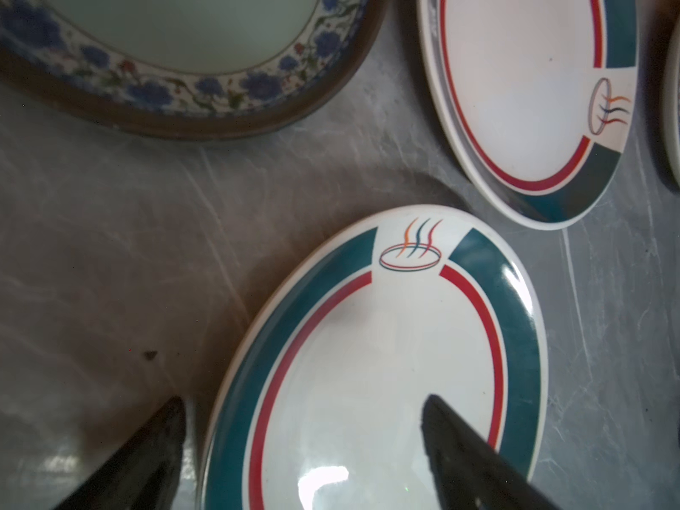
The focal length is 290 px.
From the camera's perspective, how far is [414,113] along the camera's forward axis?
0.139 m

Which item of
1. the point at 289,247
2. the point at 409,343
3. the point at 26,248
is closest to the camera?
the point at 26,248

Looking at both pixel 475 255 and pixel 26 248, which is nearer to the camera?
pixel 26 248

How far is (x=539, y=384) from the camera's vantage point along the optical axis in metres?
0.175

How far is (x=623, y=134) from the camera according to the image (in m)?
0.203

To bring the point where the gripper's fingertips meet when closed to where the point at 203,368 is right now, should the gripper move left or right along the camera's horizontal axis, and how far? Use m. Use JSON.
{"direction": "left", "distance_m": 0.036}

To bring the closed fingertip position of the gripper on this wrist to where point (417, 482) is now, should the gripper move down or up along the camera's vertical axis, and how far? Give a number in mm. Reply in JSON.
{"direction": "down", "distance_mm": 59}

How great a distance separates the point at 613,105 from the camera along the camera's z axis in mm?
204

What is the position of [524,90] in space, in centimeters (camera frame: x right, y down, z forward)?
(10.2, -8.6, 17.3)

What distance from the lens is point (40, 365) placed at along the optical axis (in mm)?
73

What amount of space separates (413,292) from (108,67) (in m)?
0.136

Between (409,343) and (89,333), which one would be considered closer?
(89,333)

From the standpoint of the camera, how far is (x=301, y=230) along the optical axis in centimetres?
11.3

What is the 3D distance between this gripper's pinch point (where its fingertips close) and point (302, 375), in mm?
18

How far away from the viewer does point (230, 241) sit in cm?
9.9

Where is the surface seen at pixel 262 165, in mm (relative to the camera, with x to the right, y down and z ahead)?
(-29, -31, 103)

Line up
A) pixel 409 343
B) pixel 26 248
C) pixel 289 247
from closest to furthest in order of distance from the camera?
pixel 26 248 < pixel 289 247 < pixel 409 343

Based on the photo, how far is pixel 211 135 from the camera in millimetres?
77

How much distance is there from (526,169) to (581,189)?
0.041m

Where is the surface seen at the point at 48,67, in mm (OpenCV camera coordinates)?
(-74, -44, 62)

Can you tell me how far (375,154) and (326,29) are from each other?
1.89 inches

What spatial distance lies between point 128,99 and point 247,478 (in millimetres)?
120

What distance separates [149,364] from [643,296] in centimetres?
37.7

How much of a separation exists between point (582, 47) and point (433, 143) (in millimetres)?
135

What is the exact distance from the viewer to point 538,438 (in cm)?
17.5

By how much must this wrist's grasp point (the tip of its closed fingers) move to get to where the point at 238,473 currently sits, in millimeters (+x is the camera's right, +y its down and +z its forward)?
(-22, 20, 0)

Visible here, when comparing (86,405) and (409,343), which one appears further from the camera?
(409,343)
